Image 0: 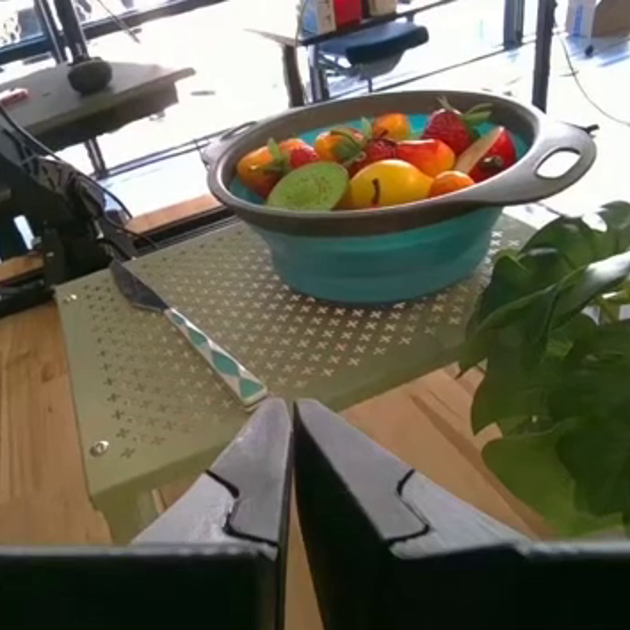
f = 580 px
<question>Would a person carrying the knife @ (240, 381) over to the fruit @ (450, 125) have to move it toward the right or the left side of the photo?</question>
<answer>Right.</answer>
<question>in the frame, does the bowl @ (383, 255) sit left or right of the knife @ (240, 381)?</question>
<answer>Right.</answer>
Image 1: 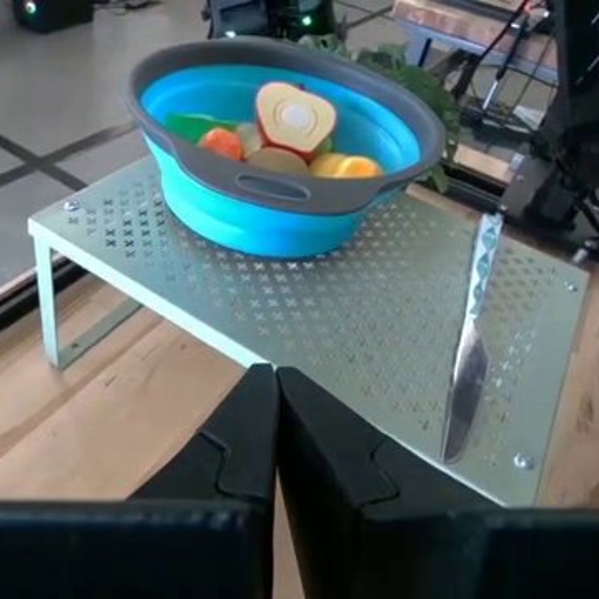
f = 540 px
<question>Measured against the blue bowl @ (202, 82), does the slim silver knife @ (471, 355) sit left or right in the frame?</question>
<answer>Right.</answer>
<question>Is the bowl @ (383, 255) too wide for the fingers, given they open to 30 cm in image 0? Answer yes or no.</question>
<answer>No.</answer>
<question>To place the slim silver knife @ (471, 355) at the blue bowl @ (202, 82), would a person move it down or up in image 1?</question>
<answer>Up.</answer>
